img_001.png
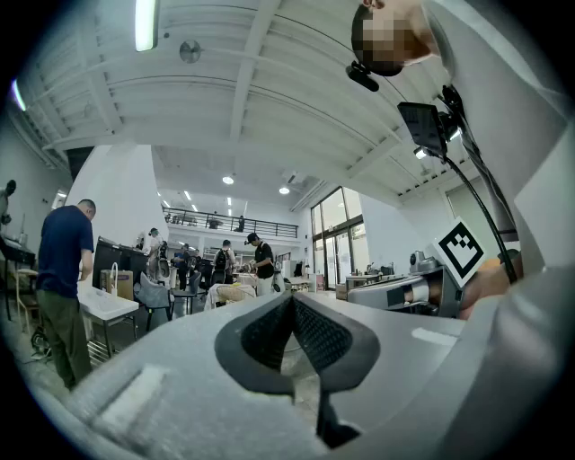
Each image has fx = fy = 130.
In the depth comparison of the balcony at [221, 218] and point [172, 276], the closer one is point [172, 276].
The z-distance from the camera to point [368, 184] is 2.33 m.
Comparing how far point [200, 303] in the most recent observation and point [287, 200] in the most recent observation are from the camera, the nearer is point [200, 303] in the most recent observation.
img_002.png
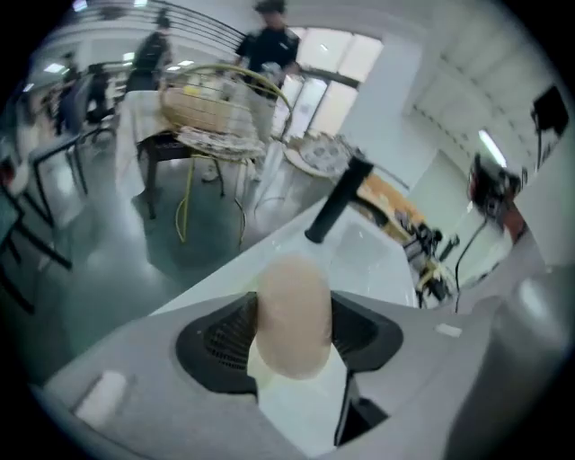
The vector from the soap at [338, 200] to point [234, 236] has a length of 0.72 m.
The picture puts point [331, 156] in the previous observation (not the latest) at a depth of 1.89 m.
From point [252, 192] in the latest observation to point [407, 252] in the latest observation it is 1.52 m.
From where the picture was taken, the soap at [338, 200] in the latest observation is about 0.23 m away.
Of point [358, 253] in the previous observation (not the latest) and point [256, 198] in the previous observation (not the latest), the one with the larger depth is point [256, 198] in the previous observation (not the latest).
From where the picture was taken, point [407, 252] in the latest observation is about 0.96 m away.
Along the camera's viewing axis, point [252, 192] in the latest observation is 1.25 m out.
